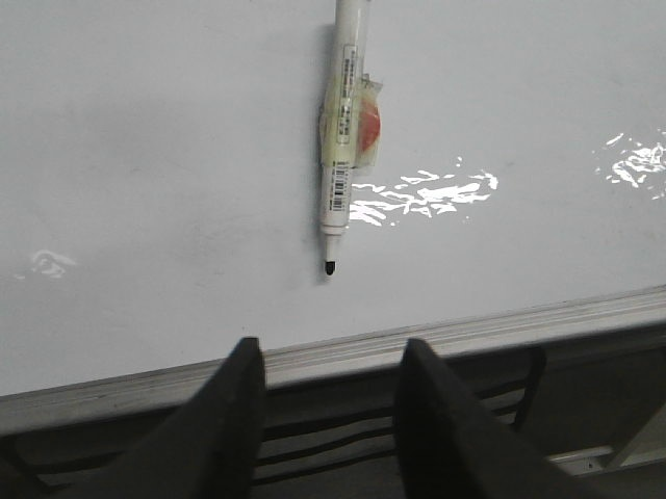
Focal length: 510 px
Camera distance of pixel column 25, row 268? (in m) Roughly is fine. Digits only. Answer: 0.26
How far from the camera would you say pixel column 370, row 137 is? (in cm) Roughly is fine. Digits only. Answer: 25
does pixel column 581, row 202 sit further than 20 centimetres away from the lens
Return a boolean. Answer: true
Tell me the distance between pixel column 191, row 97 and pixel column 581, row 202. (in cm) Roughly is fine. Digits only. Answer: 21
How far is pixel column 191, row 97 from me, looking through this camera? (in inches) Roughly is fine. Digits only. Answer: 10
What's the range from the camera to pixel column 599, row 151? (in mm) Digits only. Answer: 277
